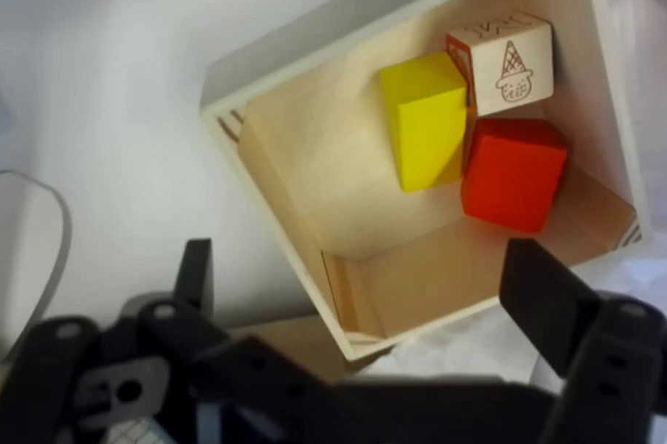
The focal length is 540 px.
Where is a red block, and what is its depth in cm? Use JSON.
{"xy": [515, 173], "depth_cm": 22.7}
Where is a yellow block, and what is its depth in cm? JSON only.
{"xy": [430, 127], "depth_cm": 23.0}
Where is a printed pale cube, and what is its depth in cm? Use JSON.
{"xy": [512, 68], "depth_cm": 20.7}
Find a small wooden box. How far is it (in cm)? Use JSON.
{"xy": [354, 19], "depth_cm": 18.4}
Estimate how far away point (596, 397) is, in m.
0.082
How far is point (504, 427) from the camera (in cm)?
8.5
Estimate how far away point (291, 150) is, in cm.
25.4
